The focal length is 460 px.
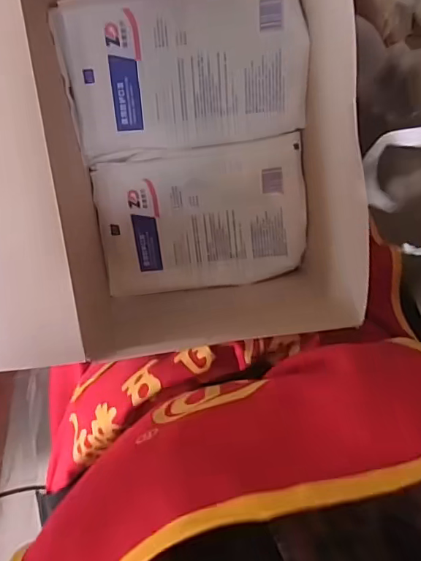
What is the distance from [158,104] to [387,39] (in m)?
0.269

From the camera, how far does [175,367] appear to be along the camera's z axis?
35.2 centimetres

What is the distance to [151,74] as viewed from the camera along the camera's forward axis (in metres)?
0.364

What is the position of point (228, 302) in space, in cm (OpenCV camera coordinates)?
(1.4, 1.6, 48.5)

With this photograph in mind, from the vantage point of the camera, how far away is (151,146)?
395mm

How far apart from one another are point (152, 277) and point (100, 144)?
0.142 meters

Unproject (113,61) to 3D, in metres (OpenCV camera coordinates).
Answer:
(-0.081, -0.183, 0.357)

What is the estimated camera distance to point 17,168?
282mm

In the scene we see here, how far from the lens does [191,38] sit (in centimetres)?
35.3

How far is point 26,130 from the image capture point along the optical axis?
273 millimetres

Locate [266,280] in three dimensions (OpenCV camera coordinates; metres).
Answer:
(0.052, -0.006, 0.469)

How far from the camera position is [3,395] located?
1.962ft

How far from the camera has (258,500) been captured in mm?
178

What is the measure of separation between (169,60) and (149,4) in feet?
0.145

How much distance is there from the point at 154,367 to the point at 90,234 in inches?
6.09

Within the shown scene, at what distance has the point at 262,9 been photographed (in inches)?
13.60

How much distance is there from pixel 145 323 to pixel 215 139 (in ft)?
0.662
